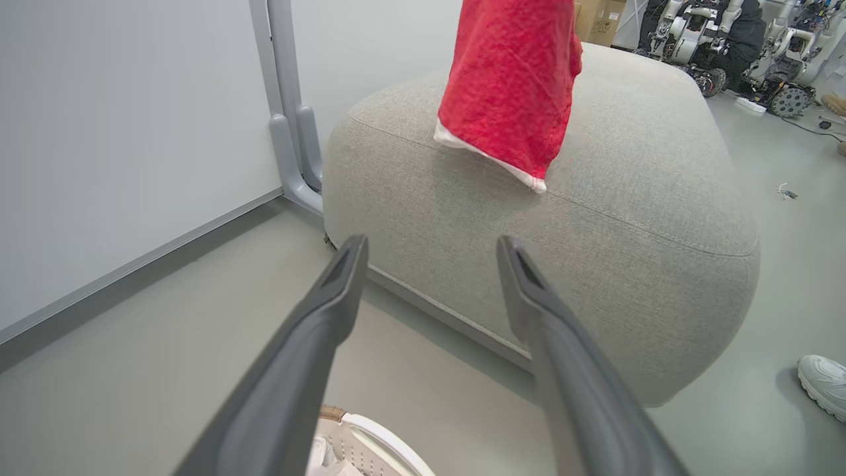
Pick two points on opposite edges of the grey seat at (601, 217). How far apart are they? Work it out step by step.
Physical span: about 50.7 cm
Edges: (331, 133), (759, 267)
Span in pixels = sqrt((759 - 331)^2 + (267 - 133)^2) = 448 px
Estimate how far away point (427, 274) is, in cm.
43.7
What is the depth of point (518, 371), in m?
0.516
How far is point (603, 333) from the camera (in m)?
0.337
